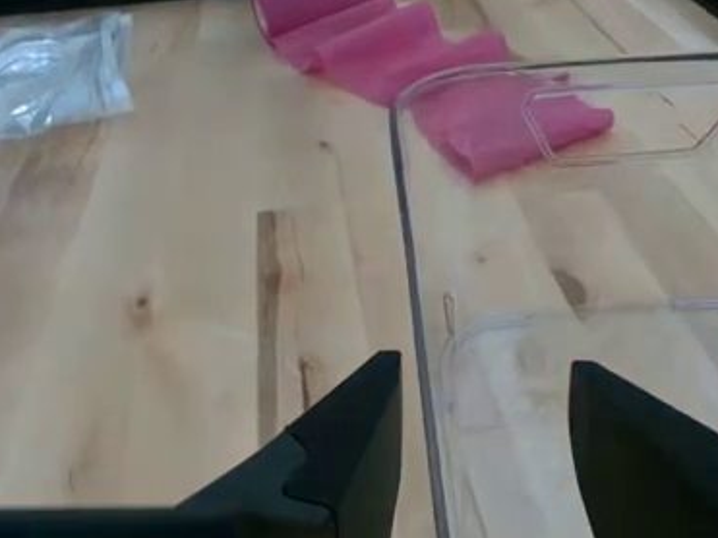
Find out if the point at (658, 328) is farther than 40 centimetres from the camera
No.
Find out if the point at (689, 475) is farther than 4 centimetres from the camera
Yes.
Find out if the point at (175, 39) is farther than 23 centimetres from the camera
Yes.
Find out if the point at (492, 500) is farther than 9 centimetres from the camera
Yes.
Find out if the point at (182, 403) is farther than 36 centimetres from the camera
No.
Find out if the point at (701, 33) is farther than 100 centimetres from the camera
No.
